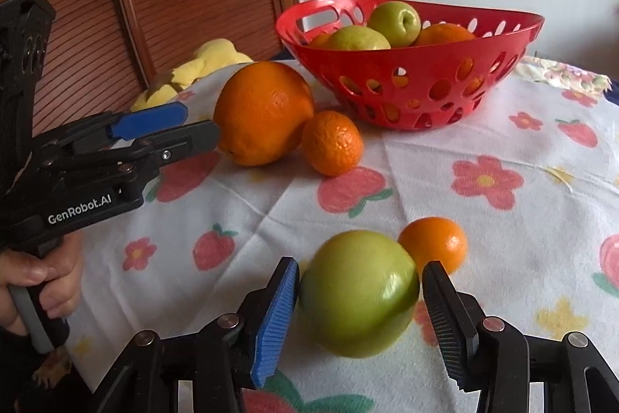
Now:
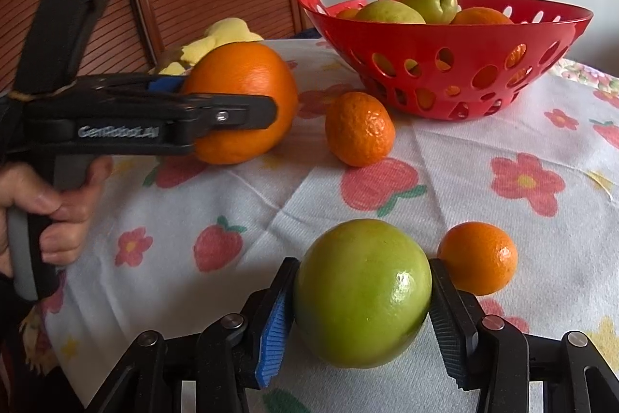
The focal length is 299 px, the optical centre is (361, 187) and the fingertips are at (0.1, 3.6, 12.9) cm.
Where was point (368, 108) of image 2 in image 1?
[337, 124]
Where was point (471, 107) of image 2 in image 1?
[434, 117]
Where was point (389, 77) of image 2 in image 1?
[357, 95]
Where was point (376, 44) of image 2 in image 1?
[343, 68]
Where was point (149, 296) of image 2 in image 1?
[155, 294]
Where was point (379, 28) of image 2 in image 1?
[343, 55]
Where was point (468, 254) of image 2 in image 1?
[420, 243]
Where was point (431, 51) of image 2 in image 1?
[389, 71]
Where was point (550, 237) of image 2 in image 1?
[506, 228]
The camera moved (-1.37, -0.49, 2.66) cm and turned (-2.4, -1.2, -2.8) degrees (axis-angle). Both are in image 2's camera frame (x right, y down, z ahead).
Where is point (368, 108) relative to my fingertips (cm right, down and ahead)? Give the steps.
In image 1: (337, 124)
Lens distortion: small
Corrected for the turn = (337, 124) rotated by (2.4, 1.2, 2.8) degrees = (347, 110)
Disparity in x = 347 - 368 = -21 px
Pixels from centre = 347 - 361 = -14 px
Depth = (focal length * move right - pixels from centre * move ahead) / disparity = (299 * (-1.37) - (-14) * 2.66) / (-21) = (-409.63 - (-37.24)) / (-21) = -372.39 / (-21) = 17.7 cm
Right of the camera = (x - centre x) * depth / focal length = (368 - 361) * 17.7 / 299 = 0.4 cm
Down from the camera = (y - centre y) * depth / focal length = (108 - 187) * 17.7 / 299 = -4.7 cm
Offset = (right, down, depth) - fingertips = (0.4, -4.7, 17.7) - (0.1, 3.6, 12.9) = (0.3, -8.3, 4.8) cm
Between the fingers? no
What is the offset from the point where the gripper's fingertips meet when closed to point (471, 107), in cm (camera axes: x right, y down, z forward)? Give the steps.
In image 1: (434, 117)
Lens distortion: too large to triangulate
Estimated depth: about 19.9 cm
Right of the camera: about 8.0 cm
Down from the camera: about -5.7 cm
Offset = (right, down, depth) - fingertips = (8.0, -5.7, 19.9) - (0.1, 3.6, 12.9) = (7.9, -9.3, 7.0) cm
Between the fingers? no
